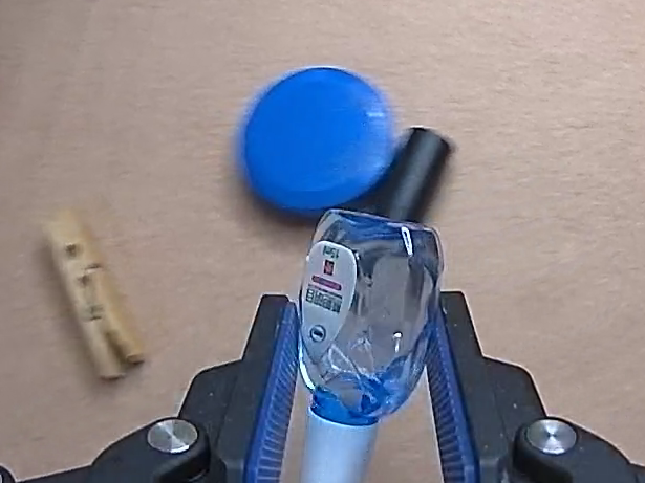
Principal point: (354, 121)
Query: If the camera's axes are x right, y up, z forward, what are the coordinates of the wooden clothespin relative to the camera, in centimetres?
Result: -8.5, -5.3, 19.0
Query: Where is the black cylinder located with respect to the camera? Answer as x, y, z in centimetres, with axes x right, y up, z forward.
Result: 1.7, -0.7, 19.3
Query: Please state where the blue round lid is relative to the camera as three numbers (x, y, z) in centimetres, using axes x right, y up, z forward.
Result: -1.2, 0.1, 20.1
